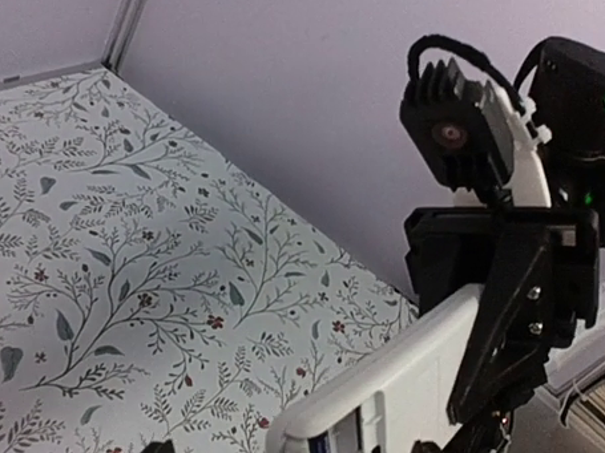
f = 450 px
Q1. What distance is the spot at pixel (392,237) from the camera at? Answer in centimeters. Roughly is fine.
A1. 70 cm

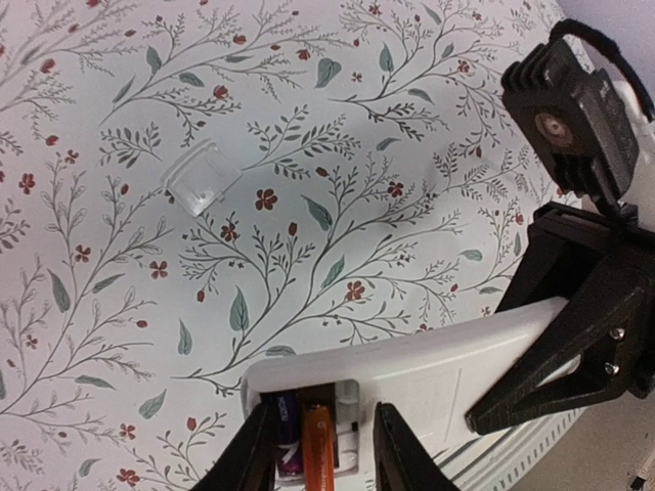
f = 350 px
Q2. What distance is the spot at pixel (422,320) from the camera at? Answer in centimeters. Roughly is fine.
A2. 28 cm

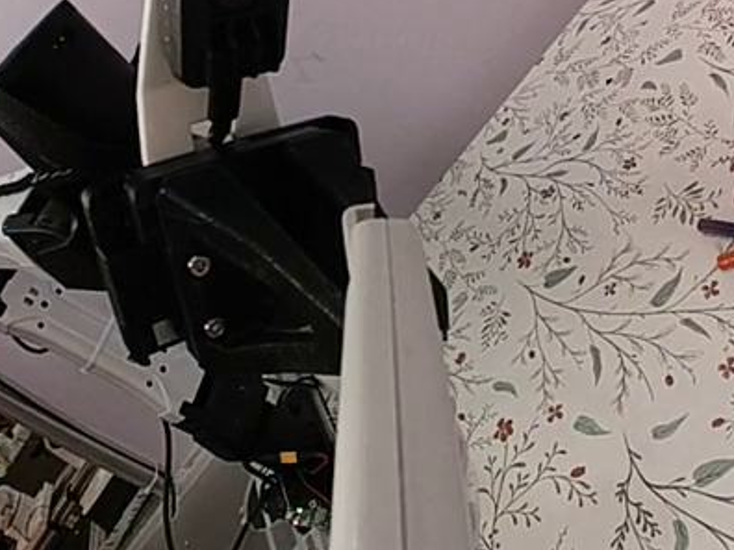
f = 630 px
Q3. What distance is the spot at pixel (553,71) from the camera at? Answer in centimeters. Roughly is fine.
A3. 69 cm

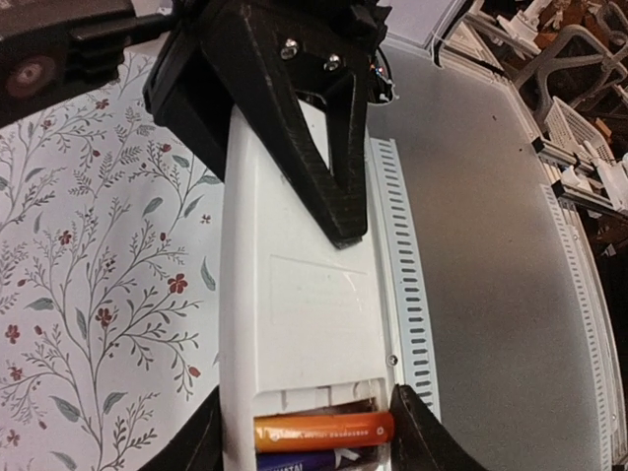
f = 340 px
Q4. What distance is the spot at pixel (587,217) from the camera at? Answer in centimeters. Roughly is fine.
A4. 57 cm

